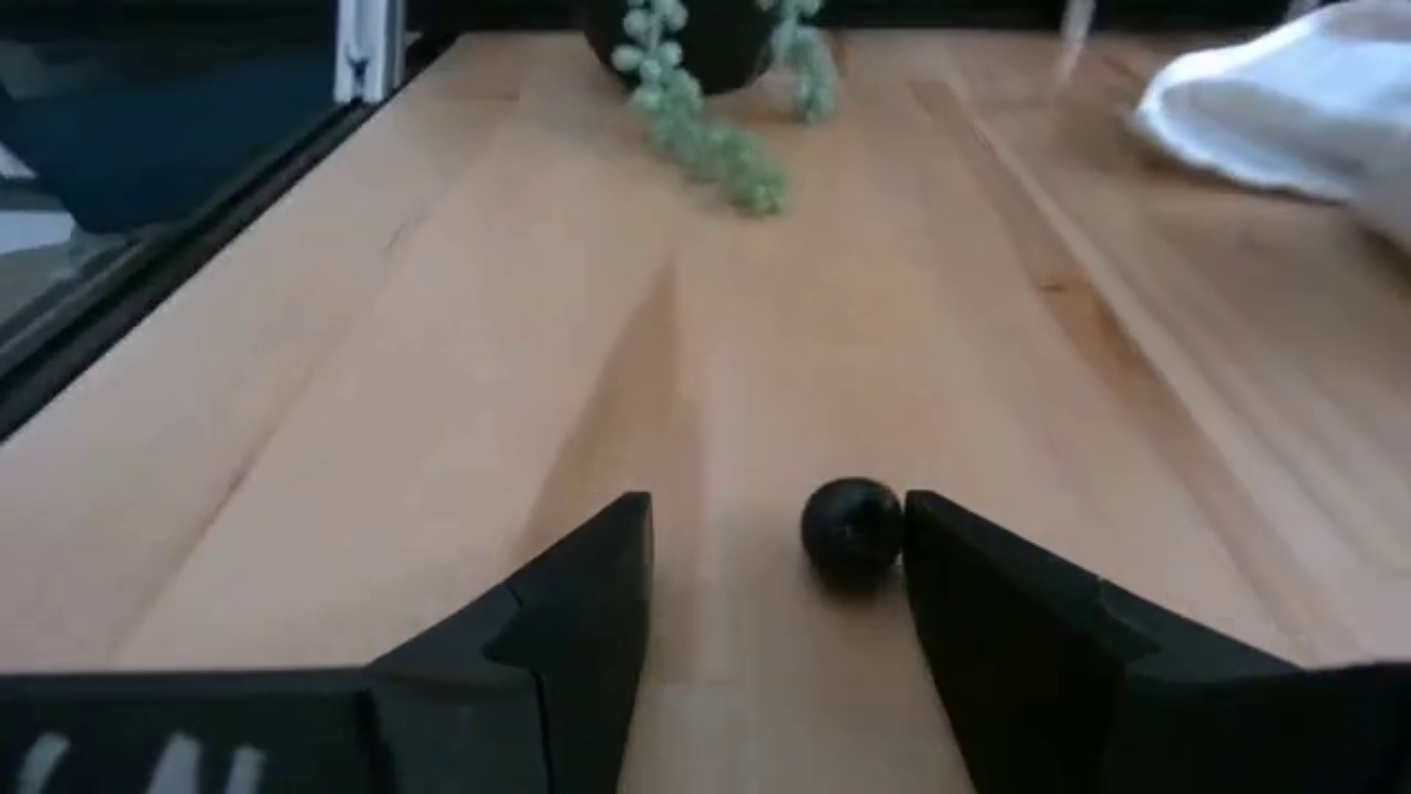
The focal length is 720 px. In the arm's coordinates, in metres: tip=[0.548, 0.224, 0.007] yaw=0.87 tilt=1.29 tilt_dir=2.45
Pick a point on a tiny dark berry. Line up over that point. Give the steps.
Tiny dark berry: pixel (852, 530)
Going straight down, the gripper lands at: (789, 524)
Gap right in the image ≈ 0.009 m
Gap up in the image ≈ -0.006 m
Image right, in the arm's axes = (cos(yaw), sin(yaw)) = (cos(0.87), sin(0.87)) = (0.645, 0.764)
Image up, in the arm's axes = (-sin(yaw), cos(yaw)) = (-0.764, 0.645)
Move = gap right × image right + gap up × image up = 0.009 × (0.645, 0.764) + (-0.006) × (-0.764, 0.645) = (0.010, 0.003) m
New position = tip + move = (0.548, 0.224) + (0.010, 0.003) = (0.558, 0.227) m
Length of the move = √(0.010² + 0.003²) = 0.010 m
Already lined up (within 0.02 m)? 0.010 < 0.02, so yes
